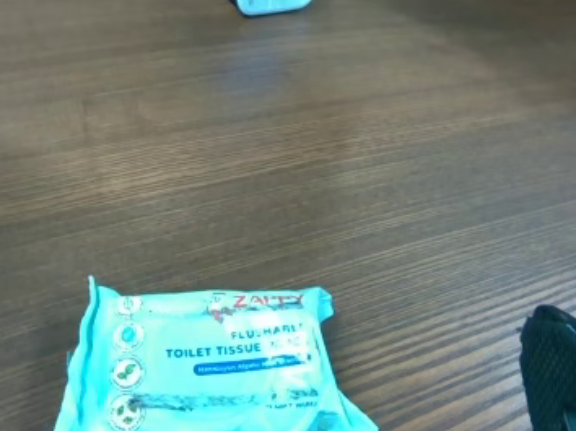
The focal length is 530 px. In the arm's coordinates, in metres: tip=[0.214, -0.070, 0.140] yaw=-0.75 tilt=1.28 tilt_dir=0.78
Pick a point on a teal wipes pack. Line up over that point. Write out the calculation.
Teal wipes pack: at (197, 368)
Spot straight below the gripper: below the picture
Offset right in the picture ≈ -0.004 m
Offset up in the picture ≈ 0.052 m
Picture right, in the arm's axes = (cos(yaw), sin(yaw)) = (cos(-0.75), sin(-0.75)) = (0.732, -0.682)
Picture up, in the arm's axes = (-sin(yaw), cos(yaw)) = (0.682, 0.732)
Move = offset right · picture right + offset up · picture up = -0.004 · (0.732, -0.682) + 0.052 · (0.682, 0.732) = (0.033, 0.041) m
Goal = tip + move = (0.214, -0.070) + (0.033, 0.041) = (0.247, -0.029) m
Length of the move = √(0.033² + 0.041²) = 0.053 m
Already lined up (within 0.02 m)? 0.053 ≥ 0.02, so no
